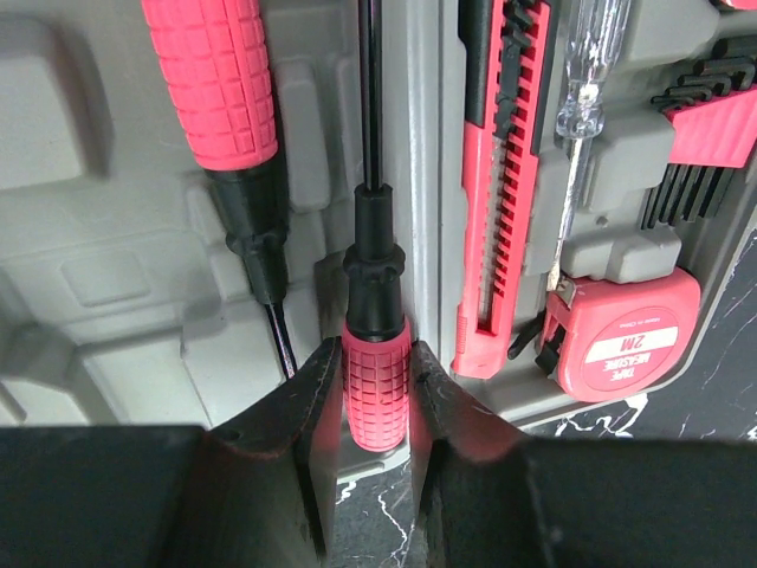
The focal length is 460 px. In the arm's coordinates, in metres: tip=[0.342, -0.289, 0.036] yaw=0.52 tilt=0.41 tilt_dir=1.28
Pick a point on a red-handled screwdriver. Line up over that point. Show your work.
Red-handled screwdriver: pixel (376, 330)
Going straight down, the gripper lands at: (374, 348)
Gap right in the image: about -0.004 m
Gap up in the image: about 0.019 m
Image right, in the arm's axes = (cos(yaw), sin(yaw)) = (cos(0.52), sin(0.52)) = (0.868, 0.497)
Image up, in the arm's axes = (-sin(yaw), cos(yaw)) = (-0.497, 0.868)
Move = gap right * image right + gap up * image up = -0.004 * (0.868, 0.497) + 0.019 * (-0.497, 0.868) = (-0.013, 0.015) m
New position = tip + move = (0.342, -0.289) + (-0.013, 0.015) = (0.329, -0.274) m
Distance to move = sqrt((-0.013)^2 + 0.015^2) = 0.01985 m
Already lined up (within 0.02 m)? 0.01985 < 0.02, so yes
